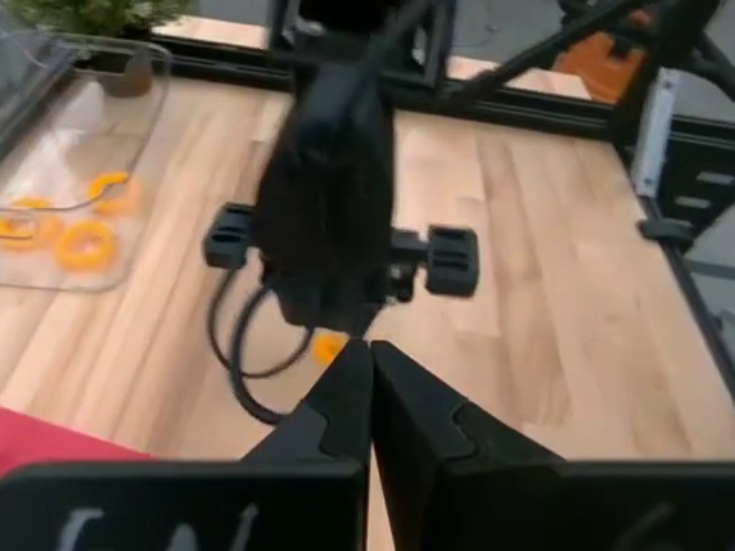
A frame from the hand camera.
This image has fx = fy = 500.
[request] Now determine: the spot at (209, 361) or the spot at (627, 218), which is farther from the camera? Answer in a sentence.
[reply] Depth comparison of the spot at (209, 361) and the spot at (627, 218): the farther is the spot at (627, 218).
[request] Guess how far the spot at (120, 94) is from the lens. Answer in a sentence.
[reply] The distance between the camera and the spot at (120, 94) comes out to 23.6 inches.
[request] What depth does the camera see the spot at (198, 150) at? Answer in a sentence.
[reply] The range from the camera to the spot at (198, 150) is 21.8 inches.
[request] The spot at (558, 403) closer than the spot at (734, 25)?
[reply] Yes
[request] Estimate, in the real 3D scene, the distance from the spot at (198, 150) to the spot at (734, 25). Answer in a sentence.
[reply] The real-world distance between the spot at (198, 150) and the spot at (734, 25) is approximately 171.2 inches.
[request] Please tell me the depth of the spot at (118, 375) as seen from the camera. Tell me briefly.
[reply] The scene depth at the spot at (118, 375) is 14.3 inches.
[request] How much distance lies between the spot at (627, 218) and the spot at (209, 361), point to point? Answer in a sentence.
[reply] The direct distance between the spot at (627, 218) and the spot at (209, 361) works out to 19.6 inches.
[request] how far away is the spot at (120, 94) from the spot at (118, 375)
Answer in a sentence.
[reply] The spot at (118, 375) and the spot at (120, 94) sit about 15.9 inches from each other.
